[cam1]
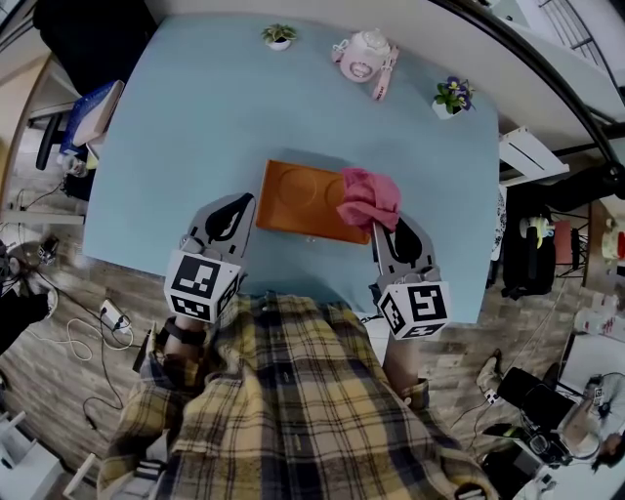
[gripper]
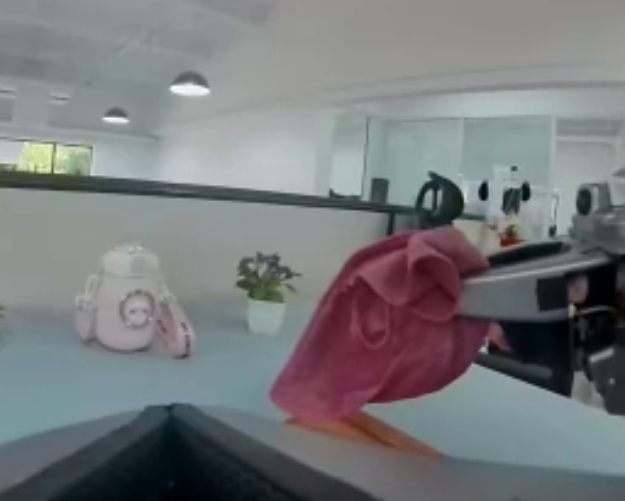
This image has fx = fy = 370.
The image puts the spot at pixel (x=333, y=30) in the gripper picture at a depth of 3.81 metres.
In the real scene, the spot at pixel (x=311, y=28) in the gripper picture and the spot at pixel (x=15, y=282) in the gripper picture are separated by 4.34 metres, point to point.
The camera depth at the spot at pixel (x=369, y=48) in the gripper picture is 3.65 metres.
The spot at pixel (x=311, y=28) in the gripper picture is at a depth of 3.93 metres.
